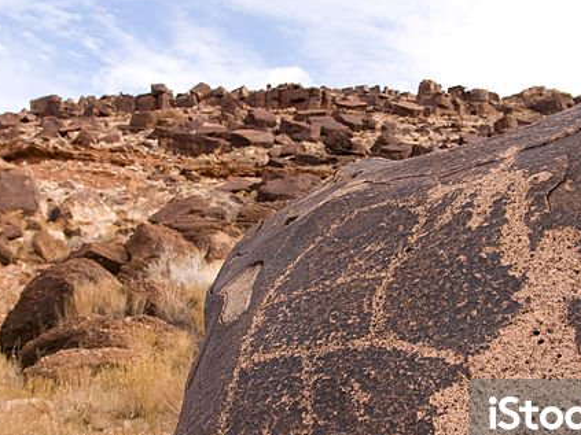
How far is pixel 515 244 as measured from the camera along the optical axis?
139 centimetres

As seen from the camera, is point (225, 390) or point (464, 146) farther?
point (464, 146)

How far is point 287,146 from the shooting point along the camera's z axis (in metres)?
19.7

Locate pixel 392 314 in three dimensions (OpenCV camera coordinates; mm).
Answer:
(189, 181, 1421)

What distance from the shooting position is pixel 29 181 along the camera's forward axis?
15086mm

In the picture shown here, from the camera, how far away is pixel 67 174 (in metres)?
17.8

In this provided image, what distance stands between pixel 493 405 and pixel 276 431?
0.40 m

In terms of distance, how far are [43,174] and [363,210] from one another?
1710 cm

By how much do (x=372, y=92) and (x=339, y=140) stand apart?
11.7 meters

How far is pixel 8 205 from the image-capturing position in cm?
1443

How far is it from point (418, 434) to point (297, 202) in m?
1.32

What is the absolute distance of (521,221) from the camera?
1.44m

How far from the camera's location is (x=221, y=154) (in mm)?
19320

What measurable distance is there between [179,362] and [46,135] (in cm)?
1703

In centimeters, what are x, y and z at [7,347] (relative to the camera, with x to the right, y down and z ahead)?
(-267, 124, 741)

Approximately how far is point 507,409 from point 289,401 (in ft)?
1.36

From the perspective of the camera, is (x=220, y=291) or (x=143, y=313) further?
(x=143, y=313)

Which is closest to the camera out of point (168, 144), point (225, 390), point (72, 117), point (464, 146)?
point (225, 390)

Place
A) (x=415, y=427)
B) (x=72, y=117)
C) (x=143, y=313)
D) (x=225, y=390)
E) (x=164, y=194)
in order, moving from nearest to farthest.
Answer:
(x=415, y=427), (x=225, y=390), (x=143, y=313), (x=164, y=194), (x=72, y=117)

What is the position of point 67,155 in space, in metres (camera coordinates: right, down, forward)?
(-5.33, -1.45, 19.16)

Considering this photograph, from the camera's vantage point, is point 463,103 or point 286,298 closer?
point 286,298

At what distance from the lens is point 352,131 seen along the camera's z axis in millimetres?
21228

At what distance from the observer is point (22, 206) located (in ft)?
47.4
